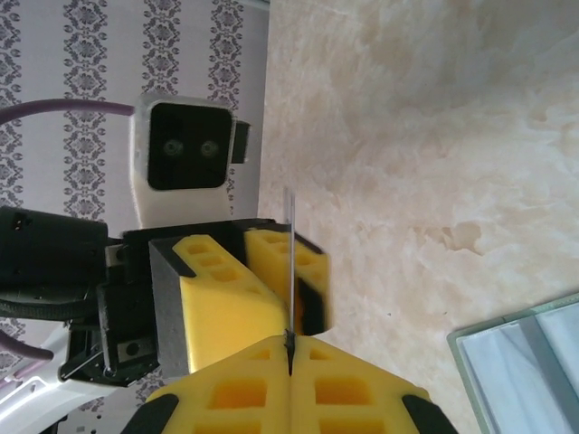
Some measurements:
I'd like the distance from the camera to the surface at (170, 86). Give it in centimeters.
73.9
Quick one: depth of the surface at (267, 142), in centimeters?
72.9
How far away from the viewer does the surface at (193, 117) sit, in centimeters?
16.8
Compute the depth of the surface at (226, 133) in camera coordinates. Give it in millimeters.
180
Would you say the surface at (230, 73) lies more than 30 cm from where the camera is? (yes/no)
yes
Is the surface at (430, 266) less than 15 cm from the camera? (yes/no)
no
